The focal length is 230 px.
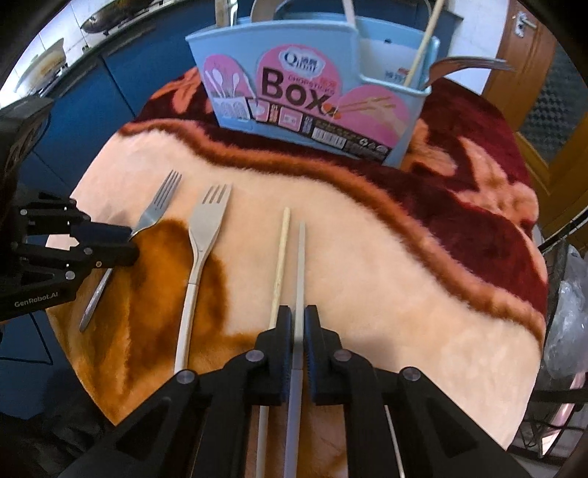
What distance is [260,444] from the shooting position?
0.093 metres

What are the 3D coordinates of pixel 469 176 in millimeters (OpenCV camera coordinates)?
(172, -78, 163)

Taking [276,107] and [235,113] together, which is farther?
[235,113]

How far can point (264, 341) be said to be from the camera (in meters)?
0.089

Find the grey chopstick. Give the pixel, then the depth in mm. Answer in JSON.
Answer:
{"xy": [300, 265], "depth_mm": 134}

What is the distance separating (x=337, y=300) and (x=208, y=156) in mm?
161

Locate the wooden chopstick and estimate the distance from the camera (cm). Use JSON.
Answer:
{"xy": [280, 257], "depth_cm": 13.6}

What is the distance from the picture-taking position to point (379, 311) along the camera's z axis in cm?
12.0

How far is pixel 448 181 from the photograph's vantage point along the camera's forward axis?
17.0cm

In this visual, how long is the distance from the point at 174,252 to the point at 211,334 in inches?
2.57

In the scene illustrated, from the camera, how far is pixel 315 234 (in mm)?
140

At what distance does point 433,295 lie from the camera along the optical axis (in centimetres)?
12.0

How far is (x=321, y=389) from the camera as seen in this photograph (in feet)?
0.210

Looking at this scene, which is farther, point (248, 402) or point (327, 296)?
point (327, 296)

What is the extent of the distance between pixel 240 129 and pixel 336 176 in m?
0.109

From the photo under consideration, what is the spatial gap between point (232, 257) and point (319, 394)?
101mm

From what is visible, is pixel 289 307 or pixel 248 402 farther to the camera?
pixel 289 307

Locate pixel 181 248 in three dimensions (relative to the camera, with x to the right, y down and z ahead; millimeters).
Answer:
(-80, -5, 146)

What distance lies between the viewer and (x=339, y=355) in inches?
2.98
